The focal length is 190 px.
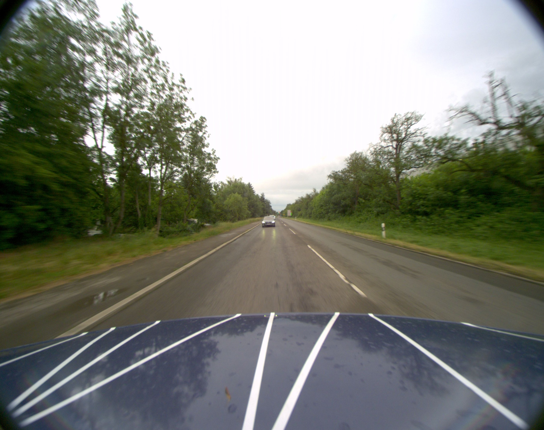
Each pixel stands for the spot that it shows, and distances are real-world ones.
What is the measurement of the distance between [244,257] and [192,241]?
518 cm

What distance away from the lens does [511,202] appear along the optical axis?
35.2 feet

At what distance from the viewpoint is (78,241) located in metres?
10.7

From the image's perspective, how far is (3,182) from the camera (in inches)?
215

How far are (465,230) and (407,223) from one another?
148 inches

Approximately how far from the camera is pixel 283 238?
13456 millimetres

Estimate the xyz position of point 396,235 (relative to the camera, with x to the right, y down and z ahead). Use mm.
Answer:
(9162, 1340, 14193)

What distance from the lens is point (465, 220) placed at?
438 inches

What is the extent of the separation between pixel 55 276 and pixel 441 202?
1827 cm

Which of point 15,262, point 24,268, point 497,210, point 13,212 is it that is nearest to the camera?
point 24,268

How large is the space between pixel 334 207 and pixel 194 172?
24429mm

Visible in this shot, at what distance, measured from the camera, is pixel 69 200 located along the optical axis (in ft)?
27.4

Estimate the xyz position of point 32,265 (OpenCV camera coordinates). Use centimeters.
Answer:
(-681, 137, 541)

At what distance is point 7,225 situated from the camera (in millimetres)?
5684

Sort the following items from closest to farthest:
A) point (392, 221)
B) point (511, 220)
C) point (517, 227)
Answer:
point (517, 227) < point (511, 220) < point (392, 221)

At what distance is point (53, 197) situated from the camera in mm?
6760

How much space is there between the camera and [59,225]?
721 cm

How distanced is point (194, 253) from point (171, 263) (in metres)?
1.58

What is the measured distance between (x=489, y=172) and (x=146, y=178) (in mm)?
29186

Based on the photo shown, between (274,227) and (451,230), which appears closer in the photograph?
(451,230)

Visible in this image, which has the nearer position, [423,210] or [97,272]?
[97,272]

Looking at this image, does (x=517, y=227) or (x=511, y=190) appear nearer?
(x=517, y=227)

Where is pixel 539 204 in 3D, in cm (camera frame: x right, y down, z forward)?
(1199, -57, 858)
